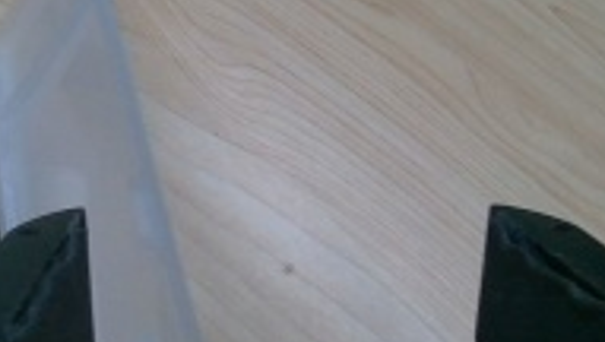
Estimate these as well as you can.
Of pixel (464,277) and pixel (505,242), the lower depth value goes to pixel (505,242).
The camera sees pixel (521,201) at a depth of 26 centimetres.
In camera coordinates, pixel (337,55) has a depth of 29 centimetres.
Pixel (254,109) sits 27 centimetres from the camera.
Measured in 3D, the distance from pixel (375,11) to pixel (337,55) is 3 centimetres.
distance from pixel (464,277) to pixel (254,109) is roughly 10 centimetres
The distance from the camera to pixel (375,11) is 31 centimetres.
